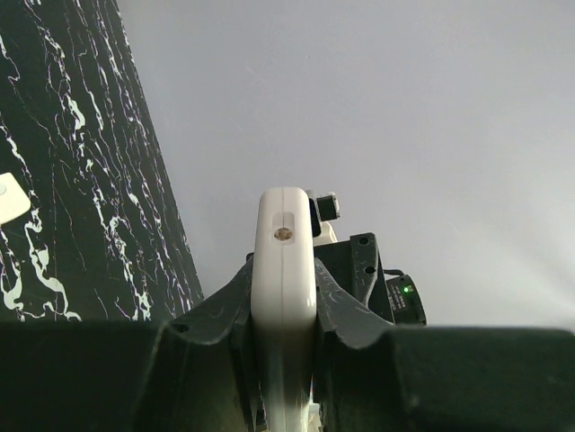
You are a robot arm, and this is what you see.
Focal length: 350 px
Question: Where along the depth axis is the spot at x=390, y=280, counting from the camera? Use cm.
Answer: 37.1 centimetres or so.

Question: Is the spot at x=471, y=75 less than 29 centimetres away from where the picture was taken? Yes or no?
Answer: no

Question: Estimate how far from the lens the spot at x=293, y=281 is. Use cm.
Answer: It's about 8.8 centimetres away.

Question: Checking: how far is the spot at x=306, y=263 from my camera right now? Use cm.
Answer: 9.3 centimetres.

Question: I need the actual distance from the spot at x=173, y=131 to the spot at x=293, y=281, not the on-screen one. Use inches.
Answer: Approximately 28.4 inches.

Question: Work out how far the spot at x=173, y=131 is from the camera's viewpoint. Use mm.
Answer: Its depth is about 736 millimetres.

